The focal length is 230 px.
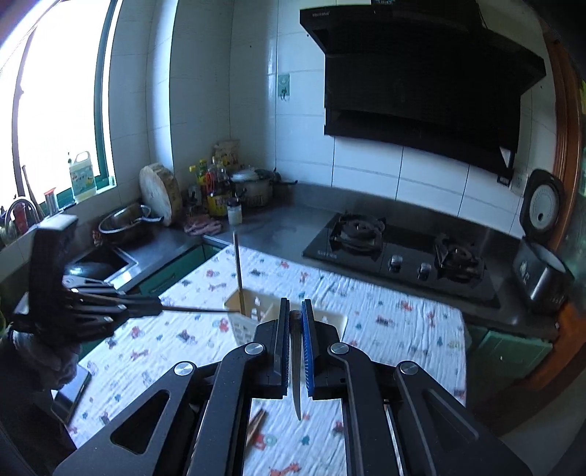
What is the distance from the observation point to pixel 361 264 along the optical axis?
726 mm

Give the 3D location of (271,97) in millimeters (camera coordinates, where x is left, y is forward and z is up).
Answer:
(109, 999, 804)

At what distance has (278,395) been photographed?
61mm

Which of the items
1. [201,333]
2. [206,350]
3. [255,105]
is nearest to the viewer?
[206,350]

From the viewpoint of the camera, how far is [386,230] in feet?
3.12

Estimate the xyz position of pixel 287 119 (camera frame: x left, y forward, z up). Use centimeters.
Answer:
(2.5, 103.0, 67.0)

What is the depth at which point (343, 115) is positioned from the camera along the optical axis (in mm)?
858

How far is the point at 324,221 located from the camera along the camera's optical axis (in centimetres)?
101.3

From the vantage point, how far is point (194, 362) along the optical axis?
0.39 m

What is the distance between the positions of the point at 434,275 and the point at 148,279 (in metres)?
1.02

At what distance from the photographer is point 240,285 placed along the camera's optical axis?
381 millimetres

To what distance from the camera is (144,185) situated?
91.1cm

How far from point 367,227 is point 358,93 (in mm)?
572

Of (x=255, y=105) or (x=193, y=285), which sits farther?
(x=255, y=105)

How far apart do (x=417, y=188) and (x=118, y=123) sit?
60.10 inches

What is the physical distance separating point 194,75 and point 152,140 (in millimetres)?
415

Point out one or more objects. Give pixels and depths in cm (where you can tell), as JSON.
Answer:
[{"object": "chopstick", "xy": [296, 370]}, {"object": "holder", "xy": [240, 319], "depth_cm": 33.4}, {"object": "phone", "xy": [71, 395]}]

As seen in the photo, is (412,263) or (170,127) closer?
(412,263)
